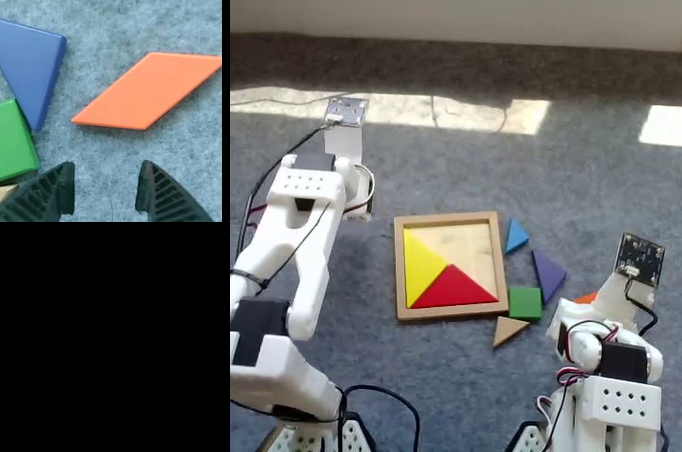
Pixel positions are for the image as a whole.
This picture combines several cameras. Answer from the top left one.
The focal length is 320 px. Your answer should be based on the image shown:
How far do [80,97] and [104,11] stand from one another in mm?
45

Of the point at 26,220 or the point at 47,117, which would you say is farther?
the point at 47,117

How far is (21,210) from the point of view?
96mm

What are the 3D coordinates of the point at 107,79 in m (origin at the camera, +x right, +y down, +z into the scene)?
(-0.002, -0.016, 0.162)

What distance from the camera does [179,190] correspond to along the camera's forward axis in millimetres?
111

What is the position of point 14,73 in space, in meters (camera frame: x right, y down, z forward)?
(-0.047, -0.018, 0.156)

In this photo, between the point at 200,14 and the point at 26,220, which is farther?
the point at 200,14

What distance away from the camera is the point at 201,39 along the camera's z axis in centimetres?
16.0

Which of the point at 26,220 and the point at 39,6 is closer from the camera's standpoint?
the point at 26,220

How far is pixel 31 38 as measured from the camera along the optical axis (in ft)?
0.511

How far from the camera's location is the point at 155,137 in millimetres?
162

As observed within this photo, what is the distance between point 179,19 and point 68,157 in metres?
0.088

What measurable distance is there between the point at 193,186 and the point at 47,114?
8.1 centimetres

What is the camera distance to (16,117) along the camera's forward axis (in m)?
0.155

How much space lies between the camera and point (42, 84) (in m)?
0.155

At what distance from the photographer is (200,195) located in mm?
160

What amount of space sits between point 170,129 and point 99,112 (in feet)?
0.120

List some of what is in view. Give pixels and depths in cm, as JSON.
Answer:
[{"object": "purple triangle", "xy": [25, 61], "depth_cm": 15.6}, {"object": "orange parallelogram", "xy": [150, 89], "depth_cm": 15.3}]
